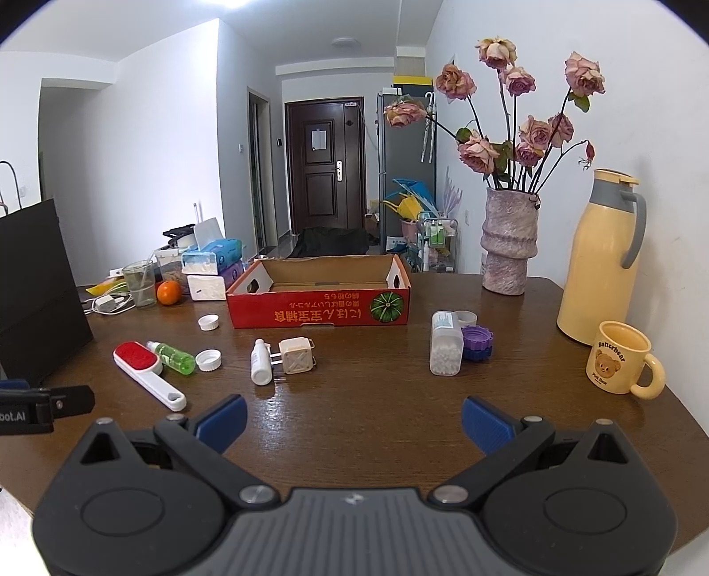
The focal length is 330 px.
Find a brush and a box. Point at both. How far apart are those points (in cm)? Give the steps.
Brush: pixel (146, 370), depth: about 42.6 cm
Box: pixel (318, 309), depth: about 57.4 cm
Difference in the image plane: about 27.2 cm
Depth difference = 57.4 - 42.6 = 14.8 cm
Straight-line distance = sqrt(difference in the image plane^2 + depth difference^2) = sqrt(27.2^2 + 14.8^2) = 31.0 cm
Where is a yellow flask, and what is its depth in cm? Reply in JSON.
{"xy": [598, 257], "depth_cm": 43.9}
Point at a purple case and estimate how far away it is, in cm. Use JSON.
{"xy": [478, 341], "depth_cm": 45.9}
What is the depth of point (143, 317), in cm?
65.9
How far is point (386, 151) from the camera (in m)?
2.901
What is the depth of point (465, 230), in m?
2.002
